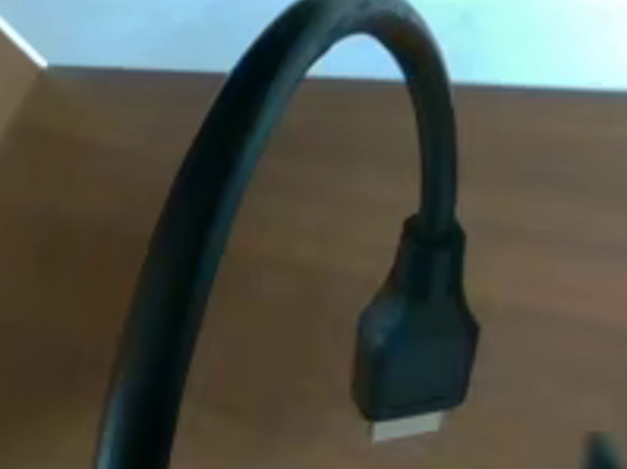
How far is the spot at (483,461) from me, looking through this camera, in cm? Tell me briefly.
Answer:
The spot at (483,461) sits 56.7 centimeters from the camera.
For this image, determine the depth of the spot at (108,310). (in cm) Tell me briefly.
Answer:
From the lens, the spot at (108,310) is about 75.6 centimeters away.
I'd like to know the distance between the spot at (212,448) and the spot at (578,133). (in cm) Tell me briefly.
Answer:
As the crow flies, the spot at (212,448) to the spot at (578,133) is 29.4 centimeters.
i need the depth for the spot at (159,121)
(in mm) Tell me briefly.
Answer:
From the viewpoint of this photo, the spot at (159,121) is 847 millimeters away.
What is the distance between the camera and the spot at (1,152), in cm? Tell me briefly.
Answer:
The camera sees the spot at (1,152) at a depth of 93.4 centimeters.
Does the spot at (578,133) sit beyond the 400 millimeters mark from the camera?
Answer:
yes
